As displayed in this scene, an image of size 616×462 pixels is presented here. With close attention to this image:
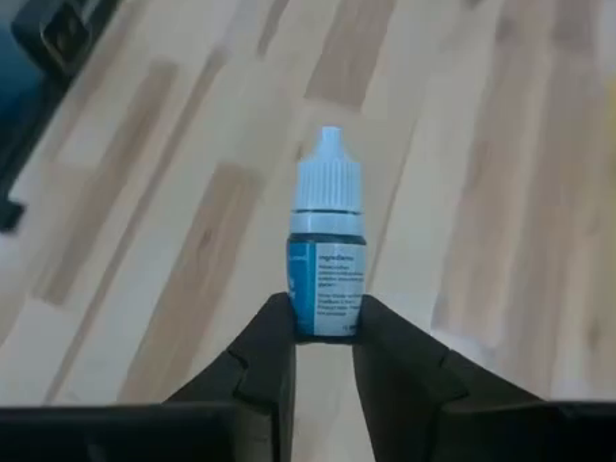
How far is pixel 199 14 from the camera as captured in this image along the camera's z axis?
0.378m

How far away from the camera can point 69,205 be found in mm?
311

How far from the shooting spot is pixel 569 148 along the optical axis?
1.126 feet

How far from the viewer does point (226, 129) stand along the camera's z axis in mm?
339

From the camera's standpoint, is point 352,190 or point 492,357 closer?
point 352,190

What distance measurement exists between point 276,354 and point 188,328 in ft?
0.746

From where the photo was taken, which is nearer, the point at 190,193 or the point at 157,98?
the point at 190,193

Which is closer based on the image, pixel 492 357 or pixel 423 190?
pixel 492 357

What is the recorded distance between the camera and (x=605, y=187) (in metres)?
0.333

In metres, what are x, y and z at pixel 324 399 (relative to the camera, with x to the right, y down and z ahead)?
(0.010, 0.104, 0.273)

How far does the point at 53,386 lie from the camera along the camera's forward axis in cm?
26.7

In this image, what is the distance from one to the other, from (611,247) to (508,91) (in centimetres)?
14.0

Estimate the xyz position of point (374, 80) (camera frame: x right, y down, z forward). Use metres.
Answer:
(0.053, -0.121, 0.359)

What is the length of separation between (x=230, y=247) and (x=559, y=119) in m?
0.271

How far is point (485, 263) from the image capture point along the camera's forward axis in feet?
1.012

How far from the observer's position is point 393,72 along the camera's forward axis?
1.192ft

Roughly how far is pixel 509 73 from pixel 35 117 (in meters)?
0.382

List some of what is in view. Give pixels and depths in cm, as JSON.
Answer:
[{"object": "small blue dropper bottle", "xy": [328, 254], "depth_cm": 9.7}]
